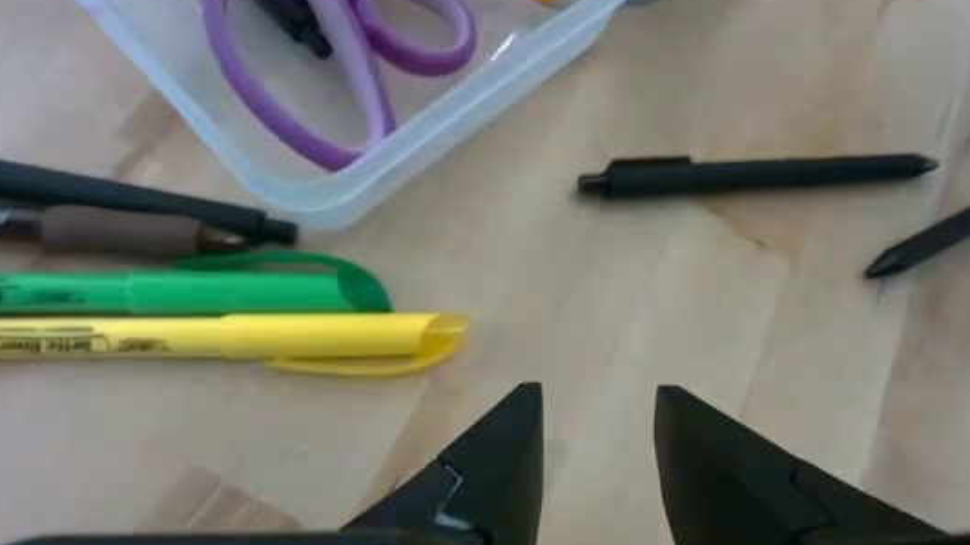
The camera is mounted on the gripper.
Q: Identify whether the purple scissors is left or right of the gripper in the image.
A: left
Q: Identify whether the green pen is left or right of the gripper in the image.
A: left
Q: Identify whether the yellow highlighter is left or right of the gripper in the image.
A: left
